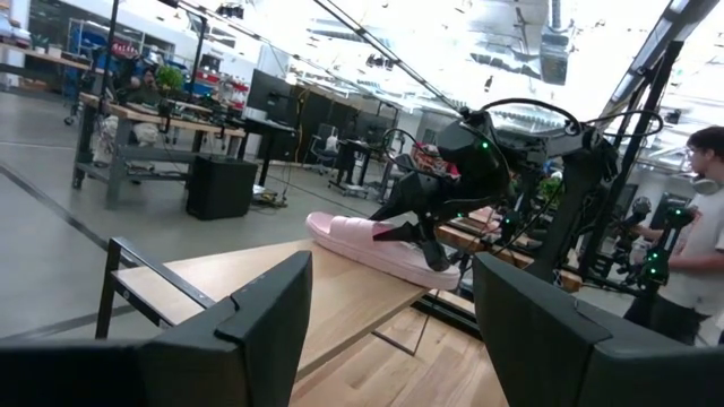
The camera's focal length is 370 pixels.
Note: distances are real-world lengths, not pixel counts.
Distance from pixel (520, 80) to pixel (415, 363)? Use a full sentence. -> The real-world distance between pixel (415, 363) and pixel (520, 80) is approximately 185.1 in.
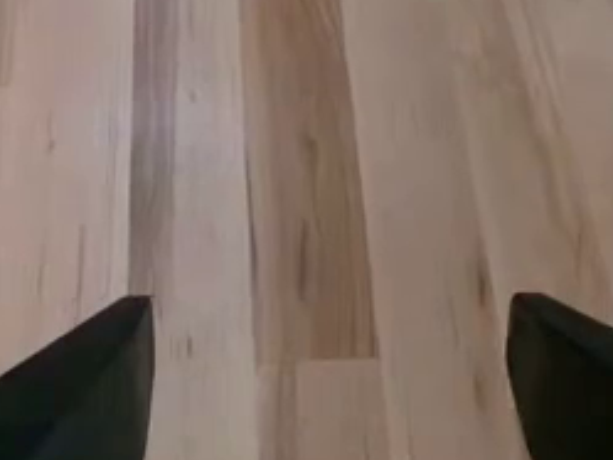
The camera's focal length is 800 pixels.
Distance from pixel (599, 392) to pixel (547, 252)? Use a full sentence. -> The real-world distance between pixel (547, 252) and pixel (599, 392) is approximately 9.0 in.
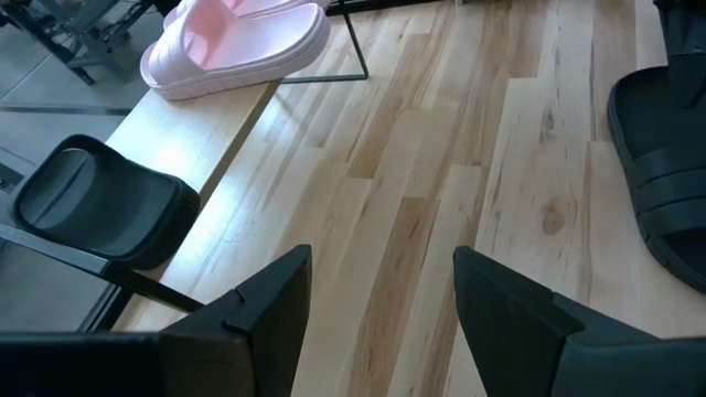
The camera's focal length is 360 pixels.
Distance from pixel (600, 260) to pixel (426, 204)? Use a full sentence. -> The real-world distance between pixel (426, 204) and pixel (600, 260) is approximately 6.6 in.
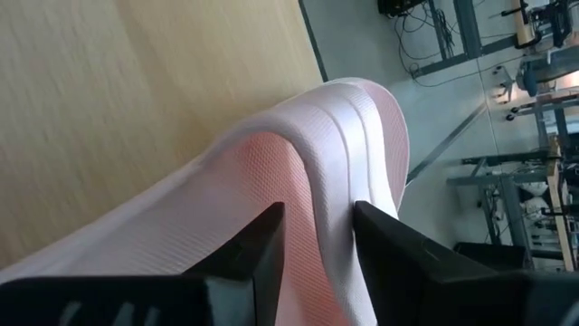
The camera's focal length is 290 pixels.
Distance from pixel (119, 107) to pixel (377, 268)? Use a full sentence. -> The real-world distance between pixel (377, 268) and pixel (119, 107) is approximately 4.4 in.
